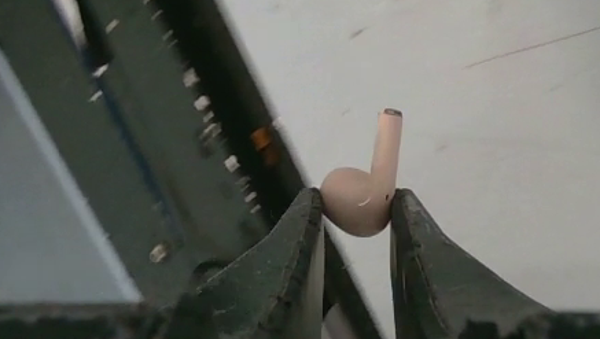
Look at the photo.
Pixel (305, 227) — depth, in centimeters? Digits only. 11
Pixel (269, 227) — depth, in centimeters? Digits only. 31
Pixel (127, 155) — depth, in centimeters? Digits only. 34
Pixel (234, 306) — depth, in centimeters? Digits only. 8
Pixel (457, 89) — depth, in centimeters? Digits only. 23
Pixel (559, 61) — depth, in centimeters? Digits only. 21
